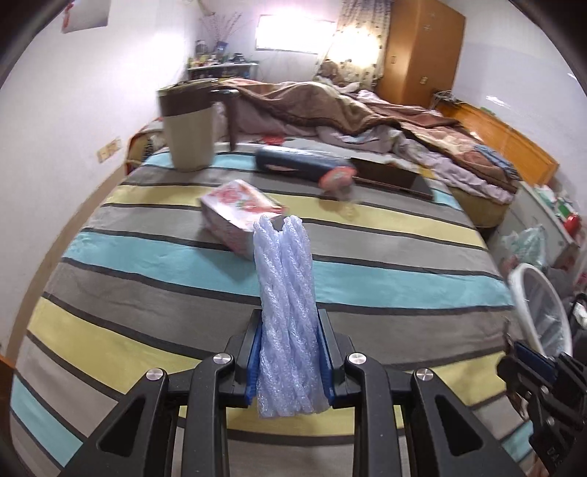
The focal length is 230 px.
**What distance separates the spot at pixel (284, 302) from the camera (inches)? Number only.**
4.1

**Hey, which is nearer the camera, the spot at pixel (334, 174) or the spot at pixel (294, 320)?**
spot at pixel (294, 320)

**When you look at this photo, can you tell me which of the two, the spot at pixel (298, 293) or the spot at pixel (111, 256), is positioned farther away from the camera that took it?**
spot at pixel (111, 256)

